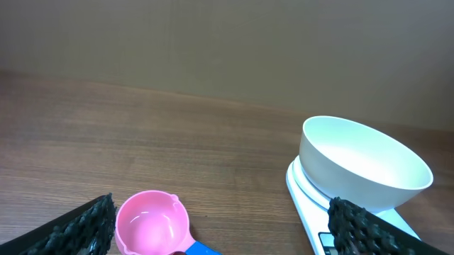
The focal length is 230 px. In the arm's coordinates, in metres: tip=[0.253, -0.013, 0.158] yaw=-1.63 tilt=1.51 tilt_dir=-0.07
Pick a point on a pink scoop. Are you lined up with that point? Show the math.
Pink scoop: pixel (151, 223)
Going straight down, the gripper lands: below the image
Error right in the image ≈ -0.059 m
Error up in the image ≈ 0.106 m
Image right, in the arm's axes = (cos(yaw), sin(yaw)) = (cos(-1.63), sin(-1.63)) = (-0.059, -0.998)
Image up, in the arm's axes = (-sin(yaw), cos(yaw)) = (0.998, -0.059)
Move = error right · image right + error up · image up = -0.059 · (-0.059, -0.998) + 0.106 · (0.998, -0.059) = (0.109, 0.053) m
Goal = tip + move = (0.253, -0.013) + (0.109, 0.053) = (0.362, 0.040) m
Length of the move = √(0.109² + 0.053²) = 0.121 m
Lined up (within 0.02 m)? 0.121 ≥ 0.02, so no
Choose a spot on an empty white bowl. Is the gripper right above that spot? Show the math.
Empty white bowl: pixel (362, 159)
Going straight down, the gripper lands: below the image
Error right in the image ≈ 0.246 m
Error up in the image ≈ 0.238 m
Image right, in the arm's axes = (cos(yaw), sin(yaw)) = (cos(-1.63), sin(-1.63)) = (-0.059, -0.998)
Image up, in the arm's axes = (-sin(yaw), cos(yaw)) = (0.998, -0.059)
Move = error right · image right + error up · image up = 0.246 · (-0.059, -0.998) + 0.238 · (0.998, -0.059) = (0.223, -0.260) m
Goal = tip + move = (0.253, -0.013) + (0.223, -0.260) = (0.476, -0.273) m
Length of the move = √(0.223² + (-0.260)²) = 0.343 m
Lined up (within 0.02 m)? 0.343 ≥ 0.02, so no
